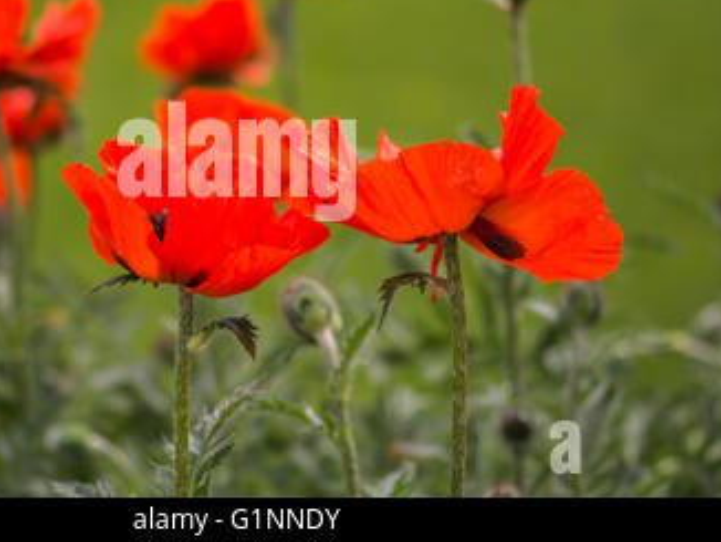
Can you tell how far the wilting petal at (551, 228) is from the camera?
About 62.4 cm

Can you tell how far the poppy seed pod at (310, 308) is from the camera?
About 71.5 cm

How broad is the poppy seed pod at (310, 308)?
About 2.0 cm

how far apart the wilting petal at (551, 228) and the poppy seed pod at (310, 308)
About 12.3 cm

